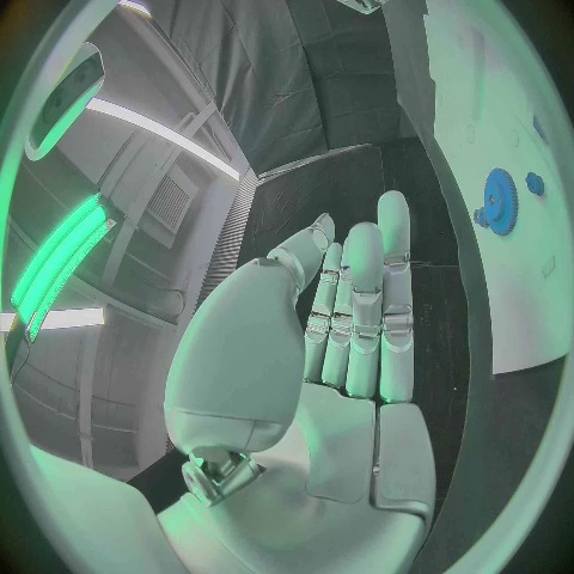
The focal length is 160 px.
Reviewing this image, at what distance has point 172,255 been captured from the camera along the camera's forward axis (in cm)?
145.9

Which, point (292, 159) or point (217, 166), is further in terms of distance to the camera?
point (217, 166)

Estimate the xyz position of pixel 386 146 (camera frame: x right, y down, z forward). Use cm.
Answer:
(73.7, -86.7, 92.0)

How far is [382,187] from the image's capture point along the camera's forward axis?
845 mm

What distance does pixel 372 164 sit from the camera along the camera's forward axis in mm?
928

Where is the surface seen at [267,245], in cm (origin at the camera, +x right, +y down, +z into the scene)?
(-15.9, -24.7, 112.7)

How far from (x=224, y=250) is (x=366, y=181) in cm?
123.3

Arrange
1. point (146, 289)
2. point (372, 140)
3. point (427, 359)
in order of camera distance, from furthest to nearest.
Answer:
point (146, 289)
point (372, 140)
point (427, 359)

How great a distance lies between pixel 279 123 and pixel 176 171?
125.6 cm

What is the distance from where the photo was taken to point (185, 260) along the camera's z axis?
1.554 m

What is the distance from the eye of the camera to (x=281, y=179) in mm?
1328

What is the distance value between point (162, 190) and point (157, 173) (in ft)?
0.877

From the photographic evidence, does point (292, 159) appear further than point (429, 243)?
Yes

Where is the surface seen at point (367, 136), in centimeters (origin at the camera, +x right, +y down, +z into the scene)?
(60.9, -95.3, 97.0)

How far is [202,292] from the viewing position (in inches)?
53.51

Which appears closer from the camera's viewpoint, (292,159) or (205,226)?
(292,159)

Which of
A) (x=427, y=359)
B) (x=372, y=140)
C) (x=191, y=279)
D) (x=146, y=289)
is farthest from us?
(x=191, y=279)

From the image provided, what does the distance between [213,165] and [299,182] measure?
118.1cm

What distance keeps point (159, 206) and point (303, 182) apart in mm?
1458

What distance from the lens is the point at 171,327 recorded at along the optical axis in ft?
4.630

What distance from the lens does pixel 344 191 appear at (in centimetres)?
96.0

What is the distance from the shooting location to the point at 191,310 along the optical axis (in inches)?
58.78

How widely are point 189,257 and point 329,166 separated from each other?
1.567 metres
